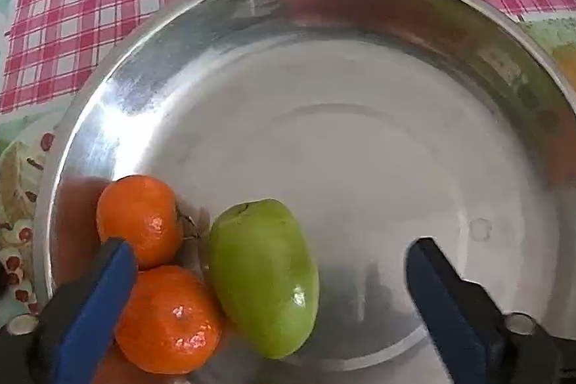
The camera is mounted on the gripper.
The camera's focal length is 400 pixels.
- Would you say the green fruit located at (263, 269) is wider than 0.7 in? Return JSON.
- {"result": true}
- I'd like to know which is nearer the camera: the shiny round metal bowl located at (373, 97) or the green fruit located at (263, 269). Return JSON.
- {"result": "green fruit"}
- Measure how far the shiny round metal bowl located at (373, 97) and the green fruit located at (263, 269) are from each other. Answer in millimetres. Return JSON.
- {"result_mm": 93}
